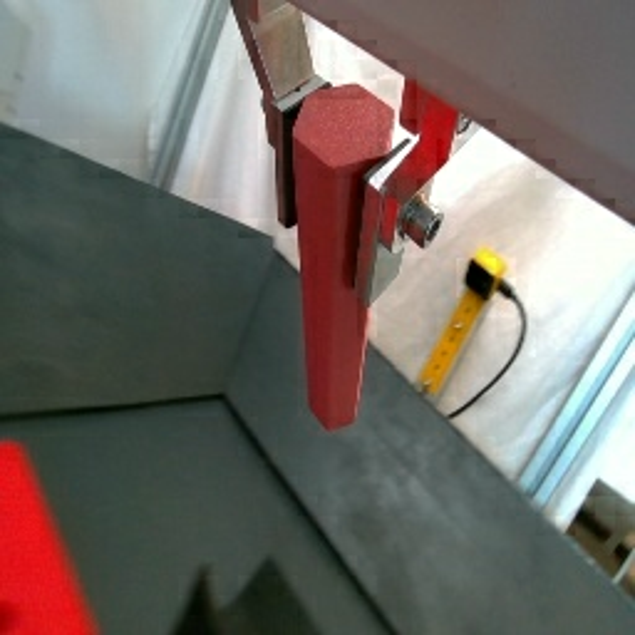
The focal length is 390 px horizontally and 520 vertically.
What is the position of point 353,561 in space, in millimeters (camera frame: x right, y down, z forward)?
(50, 210, 447)

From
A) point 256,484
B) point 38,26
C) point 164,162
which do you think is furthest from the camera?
point 164,162

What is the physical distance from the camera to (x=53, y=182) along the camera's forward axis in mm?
391

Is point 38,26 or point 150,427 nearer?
point 150,427

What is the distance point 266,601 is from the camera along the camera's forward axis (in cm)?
33.6

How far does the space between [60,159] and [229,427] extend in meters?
0.306

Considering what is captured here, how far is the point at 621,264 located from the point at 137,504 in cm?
62.8

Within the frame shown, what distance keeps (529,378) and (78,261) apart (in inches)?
23.43

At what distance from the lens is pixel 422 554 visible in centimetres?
44.8

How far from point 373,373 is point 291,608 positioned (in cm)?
28.7

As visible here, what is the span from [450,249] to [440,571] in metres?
0.359

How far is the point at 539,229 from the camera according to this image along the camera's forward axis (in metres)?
0.564

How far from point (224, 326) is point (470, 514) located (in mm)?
376

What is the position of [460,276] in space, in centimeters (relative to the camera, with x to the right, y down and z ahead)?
(23.8, -5.2, 61.5)

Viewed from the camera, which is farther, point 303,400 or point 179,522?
point 303,400

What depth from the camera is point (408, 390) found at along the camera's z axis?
55.1 cm

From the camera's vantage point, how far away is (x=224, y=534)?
0.392 m

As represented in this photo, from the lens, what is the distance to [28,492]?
0.256 meters

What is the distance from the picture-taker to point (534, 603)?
1.378 feet

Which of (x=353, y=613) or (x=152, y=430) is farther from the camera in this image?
(x=152, y=430)

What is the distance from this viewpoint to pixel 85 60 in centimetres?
83.4

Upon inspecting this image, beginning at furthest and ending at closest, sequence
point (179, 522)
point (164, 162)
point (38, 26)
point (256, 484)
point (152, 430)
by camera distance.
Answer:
point (164, 162), point (38, 26), point (256, 484), point (152, 430), point (179, 522)

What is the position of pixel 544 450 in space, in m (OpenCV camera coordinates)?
(0.322, 0.134, 0.528)
